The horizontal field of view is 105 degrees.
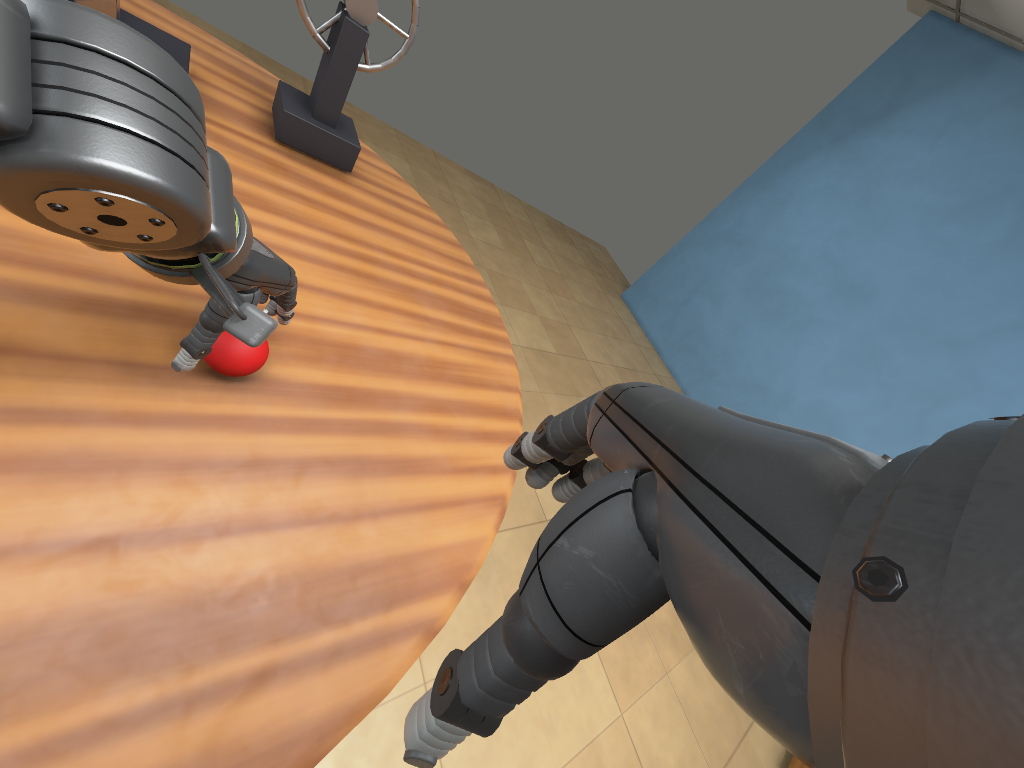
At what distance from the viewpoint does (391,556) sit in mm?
367

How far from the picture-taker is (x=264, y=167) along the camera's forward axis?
1.900 ft

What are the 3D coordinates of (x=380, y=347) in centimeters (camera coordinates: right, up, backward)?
(-17.0, 4.7, -51.2)

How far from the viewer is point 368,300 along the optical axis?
0.550m

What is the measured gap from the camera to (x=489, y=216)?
3098mm

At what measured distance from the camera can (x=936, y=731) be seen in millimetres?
27

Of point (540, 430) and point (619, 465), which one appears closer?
point (619, 465)

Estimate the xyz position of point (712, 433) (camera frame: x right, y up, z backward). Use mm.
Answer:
(35, -9, -70)

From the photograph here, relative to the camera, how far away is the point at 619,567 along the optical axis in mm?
70

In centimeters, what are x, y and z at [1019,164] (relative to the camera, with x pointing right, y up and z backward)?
(285.0, 123.3, -222.0)

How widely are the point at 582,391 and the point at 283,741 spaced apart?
7.227 ft

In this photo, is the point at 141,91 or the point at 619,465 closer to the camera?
the point at 619,465

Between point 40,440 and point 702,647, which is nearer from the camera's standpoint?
point 702,647

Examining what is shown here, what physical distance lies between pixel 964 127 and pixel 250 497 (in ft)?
12.967

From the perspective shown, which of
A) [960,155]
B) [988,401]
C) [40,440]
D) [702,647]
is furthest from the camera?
[960,155]

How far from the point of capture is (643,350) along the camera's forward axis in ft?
11.462

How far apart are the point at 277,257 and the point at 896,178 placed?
374.7 cm

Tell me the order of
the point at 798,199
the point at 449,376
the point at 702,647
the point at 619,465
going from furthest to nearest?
the point at 798,199 > the point at 449,376 > the point at 619,465 > the point at 702,647

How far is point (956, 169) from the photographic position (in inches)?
94.30

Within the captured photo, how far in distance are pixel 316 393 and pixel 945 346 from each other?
3.422 m

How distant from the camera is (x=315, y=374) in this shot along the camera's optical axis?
0.430 metres

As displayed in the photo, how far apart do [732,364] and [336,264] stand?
335.3 centimetres

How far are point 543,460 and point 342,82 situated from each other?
72.6cm
